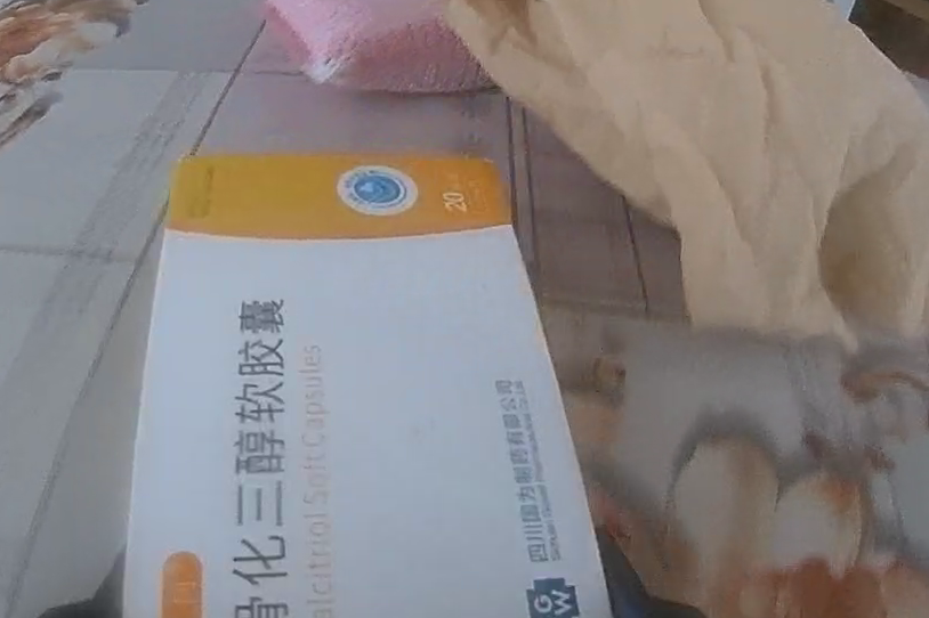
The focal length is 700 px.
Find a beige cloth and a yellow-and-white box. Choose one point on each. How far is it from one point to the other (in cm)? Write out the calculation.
Beige cloth: at (702, 80), depth ≈ 12.5 cm
Yellow-and-white box: at (360, 523), depth ≈ 9.8 cm
Gap in the image plane ≈ 10.7 cm
Depth gap = 12.5 - 9.8 = 2.7 cm
Total distance = √(gap in the image plane² + depth gap²) = √(10.7² + 2.7²) = 11.0 cm
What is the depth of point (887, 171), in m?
0.128
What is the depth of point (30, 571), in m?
0.121
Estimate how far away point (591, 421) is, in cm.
14.8
